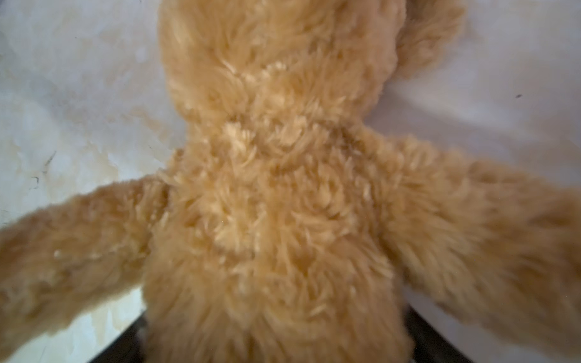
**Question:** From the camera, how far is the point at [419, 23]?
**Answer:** Roughly 13 cm from the viewpoint.

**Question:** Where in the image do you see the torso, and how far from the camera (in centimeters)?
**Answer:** [277, 185], 6 cm

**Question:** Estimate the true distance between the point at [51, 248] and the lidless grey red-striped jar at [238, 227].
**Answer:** I can't find the lidless grey red-striped jar in this picture.

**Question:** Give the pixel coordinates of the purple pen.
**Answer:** I don't see any purple pen in this image.

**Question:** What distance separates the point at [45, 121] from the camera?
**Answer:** It's about 20 cm away.

